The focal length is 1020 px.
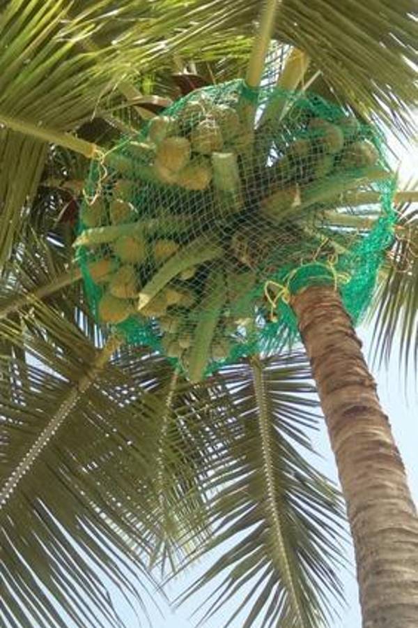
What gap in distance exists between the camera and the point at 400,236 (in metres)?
5.00

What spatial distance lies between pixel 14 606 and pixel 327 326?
6.22ft

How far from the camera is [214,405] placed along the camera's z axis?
553 cm

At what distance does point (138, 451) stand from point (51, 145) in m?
1.55

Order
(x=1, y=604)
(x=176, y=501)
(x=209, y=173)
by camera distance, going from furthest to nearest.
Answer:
(x=176, y=501)
(x=1, y=604)
(x=209, y=173)

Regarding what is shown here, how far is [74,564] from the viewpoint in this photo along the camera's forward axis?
15.0 ft

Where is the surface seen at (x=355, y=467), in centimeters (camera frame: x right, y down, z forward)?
(44, 46, 305)

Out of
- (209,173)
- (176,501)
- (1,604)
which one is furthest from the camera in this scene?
(176,501)

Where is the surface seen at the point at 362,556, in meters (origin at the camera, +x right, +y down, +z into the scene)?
(0.42, 0.65, 2.77)

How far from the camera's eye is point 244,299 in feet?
13.0

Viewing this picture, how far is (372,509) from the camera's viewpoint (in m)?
2.88

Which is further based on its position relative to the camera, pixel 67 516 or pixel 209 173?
pixel 67 516

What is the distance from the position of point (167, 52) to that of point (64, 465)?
2034 mm

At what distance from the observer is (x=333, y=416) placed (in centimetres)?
329

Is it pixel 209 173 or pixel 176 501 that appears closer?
pixel 209 173

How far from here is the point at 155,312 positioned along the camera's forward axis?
12.7 feet

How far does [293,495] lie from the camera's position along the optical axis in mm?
5371

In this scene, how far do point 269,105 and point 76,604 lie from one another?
2304 millimetres

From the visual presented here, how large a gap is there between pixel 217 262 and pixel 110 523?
5.15 ft

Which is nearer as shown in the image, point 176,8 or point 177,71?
point 176,8

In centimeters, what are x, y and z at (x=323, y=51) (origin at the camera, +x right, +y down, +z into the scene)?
(42, -96, 374)

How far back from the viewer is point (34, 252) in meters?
5.26

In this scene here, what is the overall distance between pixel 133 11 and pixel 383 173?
3.81 feet
